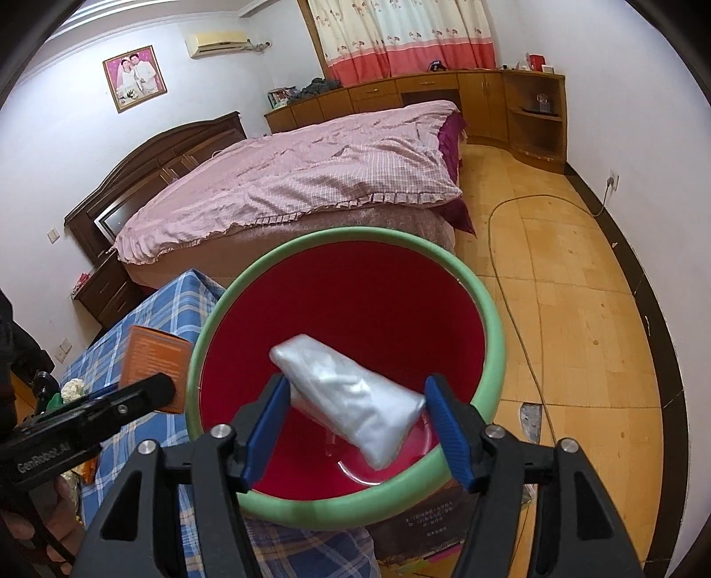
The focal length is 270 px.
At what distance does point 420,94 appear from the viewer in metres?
2.014

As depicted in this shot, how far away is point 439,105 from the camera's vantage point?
51.16 inches

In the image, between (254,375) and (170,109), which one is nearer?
(254,375)

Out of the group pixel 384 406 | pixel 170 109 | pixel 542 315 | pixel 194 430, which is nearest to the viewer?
pixel 384 406

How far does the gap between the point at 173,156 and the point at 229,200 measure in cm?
177.5

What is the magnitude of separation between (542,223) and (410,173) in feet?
3.346

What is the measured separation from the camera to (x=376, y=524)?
0.270m

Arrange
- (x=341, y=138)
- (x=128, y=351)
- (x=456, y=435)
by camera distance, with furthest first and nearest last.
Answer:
(x=341, y=138) > (x=128, y=351) > (x=456, y=435)

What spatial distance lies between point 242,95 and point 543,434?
3.795 meters

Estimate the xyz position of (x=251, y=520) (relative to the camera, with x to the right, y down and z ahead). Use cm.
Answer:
(-8.0, 16.2, 15.0)

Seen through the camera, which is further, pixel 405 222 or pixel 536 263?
pixel 536 263

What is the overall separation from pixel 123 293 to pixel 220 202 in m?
1.186

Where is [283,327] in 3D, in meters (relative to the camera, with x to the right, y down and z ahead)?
(-0.079, 0.020, 0.287)

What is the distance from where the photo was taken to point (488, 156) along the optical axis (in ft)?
6.044

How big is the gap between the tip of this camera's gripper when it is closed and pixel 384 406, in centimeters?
2.9

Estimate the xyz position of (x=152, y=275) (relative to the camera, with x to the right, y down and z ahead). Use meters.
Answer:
(-1.134, -0.184, 1.196)

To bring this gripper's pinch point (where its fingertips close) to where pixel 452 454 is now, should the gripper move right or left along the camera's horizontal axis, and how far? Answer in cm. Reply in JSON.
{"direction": "right", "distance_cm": 3.0}

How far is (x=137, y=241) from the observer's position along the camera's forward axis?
1171 mm

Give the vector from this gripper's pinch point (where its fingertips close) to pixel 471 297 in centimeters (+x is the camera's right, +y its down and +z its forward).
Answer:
(7.9, -4.5, 5.0)

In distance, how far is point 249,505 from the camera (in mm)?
104

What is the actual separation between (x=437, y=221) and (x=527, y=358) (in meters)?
0.491

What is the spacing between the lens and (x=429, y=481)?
9.8cm

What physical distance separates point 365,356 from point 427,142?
2.409 feet

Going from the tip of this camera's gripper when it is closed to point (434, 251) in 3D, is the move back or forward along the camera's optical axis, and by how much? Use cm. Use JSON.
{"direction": "forward", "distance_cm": 8.1}

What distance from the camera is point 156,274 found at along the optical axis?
1.162 m

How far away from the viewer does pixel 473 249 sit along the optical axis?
1.082 metres

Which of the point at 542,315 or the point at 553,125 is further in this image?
the point at 553,125
